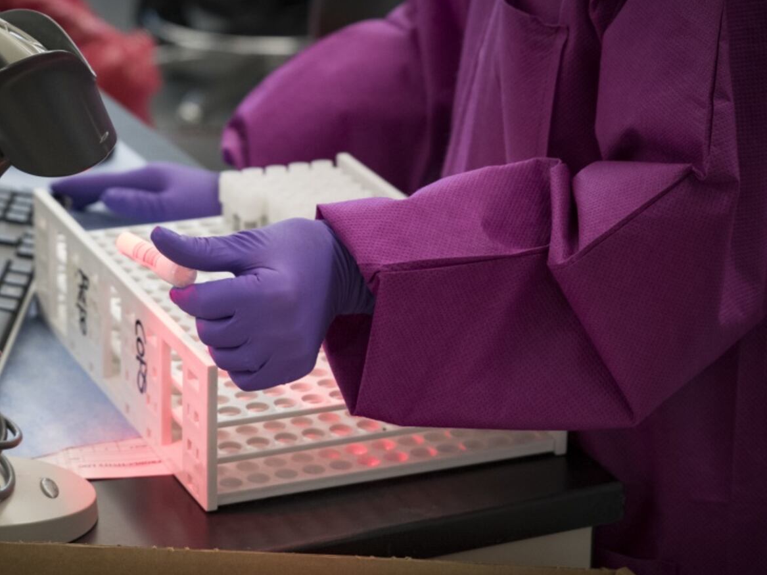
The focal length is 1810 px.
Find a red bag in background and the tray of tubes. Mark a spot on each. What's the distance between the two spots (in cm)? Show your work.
Red bag in background: at (85, 30), depth ≈ 223.6 cm
Tray of tubes: at (194, 386), depth ≈ 99.5 cm
Difference across the image ≈ 41.8 cm
Depth difference = 223.6 − 99.5 = 124.1 cm
Total distance = √(difference across the image² + depth difference²) = √(41.8² + 124.1²) = 131.0 cm
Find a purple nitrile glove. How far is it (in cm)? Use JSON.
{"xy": [267, 296], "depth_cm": 96.9}
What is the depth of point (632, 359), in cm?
100.1
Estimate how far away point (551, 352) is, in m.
1.01
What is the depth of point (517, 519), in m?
1.04
